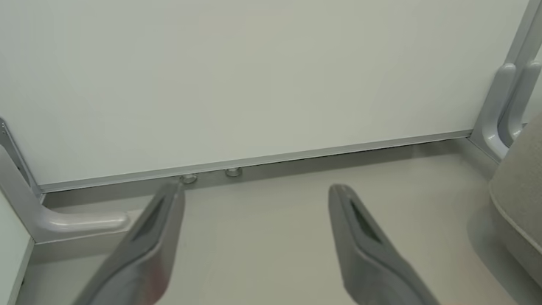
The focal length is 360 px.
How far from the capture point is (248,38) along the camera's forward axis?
595 mm

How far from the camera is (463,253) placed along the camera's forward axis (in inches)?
26.05

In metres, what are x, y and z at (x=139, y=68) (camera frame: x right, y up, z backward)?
(-0.210, 0.136, -0.574)

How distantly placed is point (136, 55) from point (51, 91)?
149 millimetres

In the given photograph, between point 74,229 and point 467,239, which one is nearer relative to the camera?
point 74,229

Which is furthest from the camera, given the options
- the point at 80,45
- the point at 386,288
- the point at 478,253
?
the point at 478,253

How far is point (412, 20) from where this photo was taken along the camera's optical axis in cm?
65.6

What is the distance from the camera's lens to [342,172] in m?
0.837

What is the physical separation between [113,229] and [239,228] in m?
0.229

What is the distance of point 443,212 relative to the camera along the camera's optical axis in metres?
0.744

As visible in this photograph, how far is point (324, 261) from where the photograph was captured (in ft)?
2.079

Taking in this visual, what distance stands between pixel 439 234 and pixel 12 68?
781mm

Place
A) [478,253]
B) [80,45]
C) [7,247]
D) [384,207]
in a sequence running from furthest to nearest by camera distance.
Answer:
1. [384,207]
2. [478,253]
3. [80,45]
4. [7,247]

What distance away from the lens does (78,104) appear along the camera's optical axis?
580mm

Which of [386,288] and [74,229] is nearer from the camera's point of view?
[386,288]

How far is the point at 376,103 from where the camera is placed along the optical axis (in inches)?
29.17

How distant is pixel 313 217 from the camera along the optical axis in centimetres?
71.7

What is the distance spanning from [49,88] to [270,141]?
398mm

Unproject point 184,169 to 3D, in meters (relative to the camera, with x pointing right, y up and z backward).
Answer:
(-0.171, -0.034, -0.714)

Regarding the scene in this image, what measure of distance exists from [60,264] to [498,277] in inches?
30.03

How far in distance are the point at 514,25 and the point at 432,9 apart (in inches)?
7.64

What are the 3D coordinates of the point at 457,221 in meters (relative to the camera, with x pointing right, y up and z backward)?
(0.369, -0.137, -0.725)
